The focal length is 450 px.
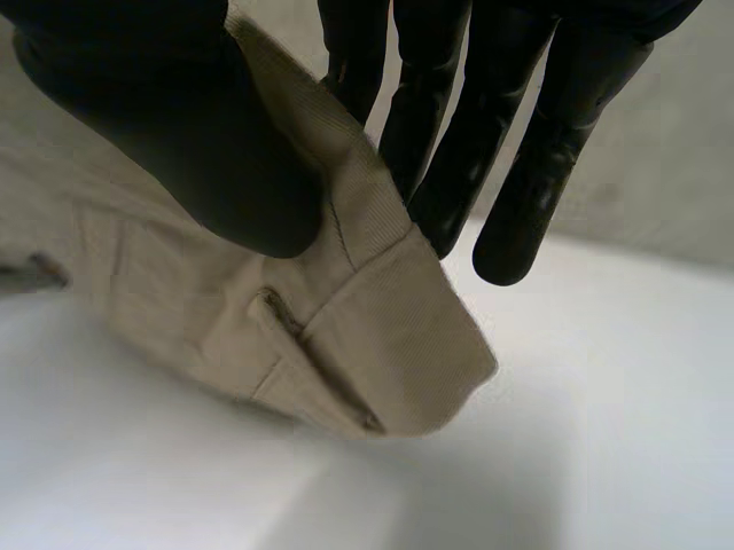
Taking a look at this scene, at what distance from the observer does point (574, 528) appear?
0.243m

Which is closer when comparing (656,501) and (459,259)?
(656,501)

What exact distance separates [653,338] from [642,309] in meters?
0.048

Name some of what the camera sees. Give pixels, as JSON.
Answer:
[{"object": "thick hemmed band", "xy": [390, 344]}]

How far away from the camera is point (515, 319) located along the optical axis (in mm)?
406

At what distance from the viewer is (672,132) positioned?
0.516m

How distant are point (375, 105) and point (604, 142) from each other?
0.317m

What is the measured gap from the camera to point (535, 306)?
1.388 ft

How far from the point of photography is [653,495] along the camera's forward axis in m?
0.261

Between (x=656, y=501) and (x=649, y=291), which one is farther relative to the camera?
(x=649, y=291)

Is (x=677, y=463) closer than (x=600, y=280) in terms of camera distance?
Yes

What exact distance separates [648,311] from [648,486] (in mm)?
202

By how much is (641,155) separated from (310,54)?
49.1cm

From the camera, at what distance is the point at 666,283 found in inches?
18.67

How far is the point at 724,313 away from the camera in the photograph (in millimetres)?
414

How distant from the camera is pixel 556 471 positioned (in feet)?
0.895

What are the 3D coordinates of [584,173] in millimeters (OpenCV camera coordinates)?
(282, -125, 572)

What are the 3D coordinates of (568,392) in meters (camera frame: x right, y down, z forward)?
(0.150, 0.089, 0.328)
